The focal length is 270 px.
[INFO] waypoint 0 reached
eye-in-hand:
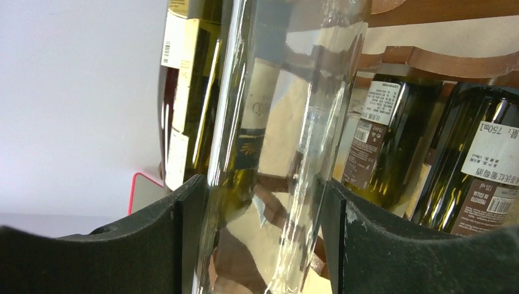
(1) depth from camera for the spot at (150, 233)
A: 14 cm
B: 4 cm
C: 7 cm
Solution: C: 7 cm
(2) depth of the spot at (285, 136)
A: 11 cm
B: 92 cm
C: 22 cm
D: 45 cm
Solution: A: 11 cm
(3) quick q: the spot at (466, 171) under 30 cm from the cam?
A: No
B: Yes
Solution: B: Yes
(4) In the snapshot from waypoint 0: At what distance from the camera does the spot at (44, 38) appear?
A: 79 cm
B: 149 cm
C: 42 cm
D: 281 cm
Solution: C: 42 cm
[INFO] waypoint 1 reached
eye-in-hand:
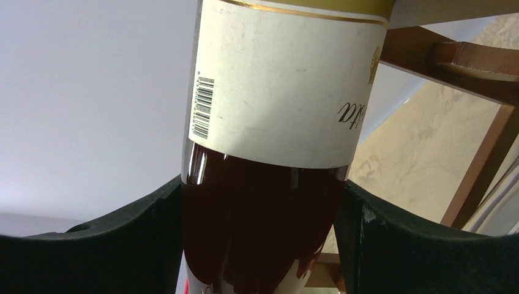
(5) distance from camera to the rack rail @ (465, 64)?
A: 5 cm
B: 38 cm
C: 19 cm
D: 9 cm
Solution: C: 19 cm
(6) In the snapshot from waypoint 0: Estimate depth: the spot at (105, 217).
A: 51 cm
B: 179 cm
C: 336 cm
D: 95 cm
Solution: D: 95 cm
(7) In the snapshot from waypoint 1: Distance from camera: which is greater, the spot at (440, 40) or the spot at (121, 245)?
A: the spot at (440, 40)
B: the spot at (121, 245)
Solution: A: the spot at (440, 40)
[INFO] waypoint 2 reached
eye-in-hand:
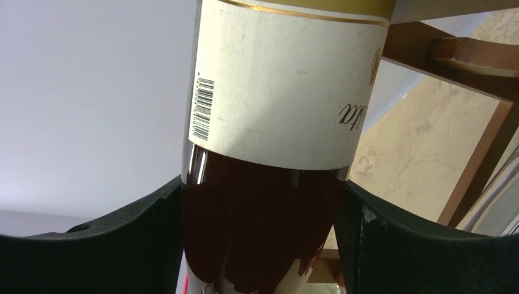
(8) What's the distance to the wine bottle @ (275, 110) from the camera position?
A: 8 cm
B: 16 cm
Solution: A: 8 cm
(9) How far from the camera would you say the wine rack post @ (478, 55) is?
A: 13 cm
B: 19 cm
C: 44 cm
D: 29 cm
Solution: B: 19 cm
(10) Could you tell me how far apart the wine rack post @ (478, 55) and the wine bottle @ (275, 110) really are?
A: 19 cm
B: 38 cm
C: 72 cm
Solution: A: 19 cm
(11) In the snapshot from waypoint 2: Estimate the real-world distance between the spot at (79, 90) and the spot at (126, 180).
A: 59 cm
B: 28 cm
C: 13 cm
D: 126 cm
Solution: B: 28 cm
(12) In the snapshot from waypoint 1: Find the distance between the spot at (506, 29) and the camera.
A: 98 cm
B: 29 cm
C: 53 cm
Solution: B: 29 cm
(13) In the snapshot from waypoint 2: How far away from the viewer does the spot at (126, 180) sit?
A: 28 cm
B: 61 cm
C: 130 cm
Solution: B: 61 cm
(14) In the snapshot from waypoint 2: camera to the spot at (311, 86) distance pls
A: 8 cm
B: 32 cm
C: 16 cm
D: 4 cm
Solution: A: 8 cm
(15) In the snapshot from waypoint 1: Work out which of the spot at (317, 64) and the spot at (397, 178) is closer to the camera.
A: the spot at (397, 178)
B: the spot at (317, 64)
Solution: B: the spot at (317, 64)
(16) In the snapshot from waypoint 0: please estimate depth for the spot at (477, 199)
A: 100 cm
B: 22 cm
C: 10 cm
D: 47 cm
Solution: B: 22 cm
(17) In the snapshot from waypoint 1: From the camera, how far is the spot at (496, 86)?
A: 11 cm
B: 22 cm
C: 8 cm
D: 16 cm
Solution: B: 22 cm
